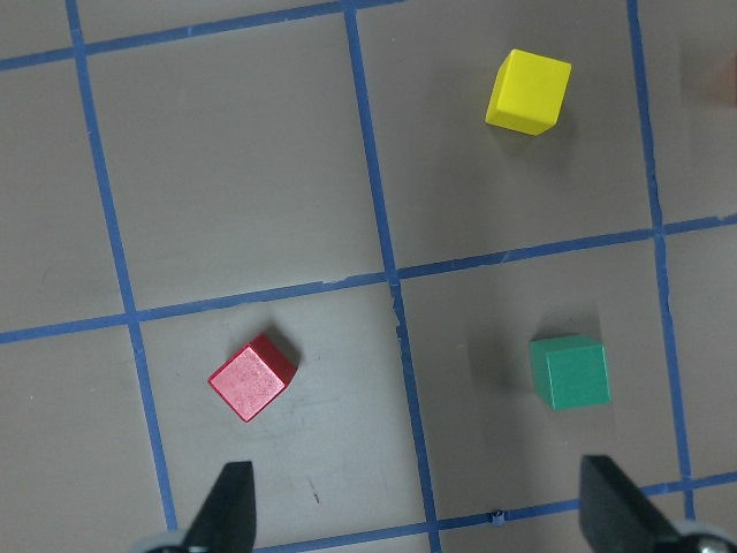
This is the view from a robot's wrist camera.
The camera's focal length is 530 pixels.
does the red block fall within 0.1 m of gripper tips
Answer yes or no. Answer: No
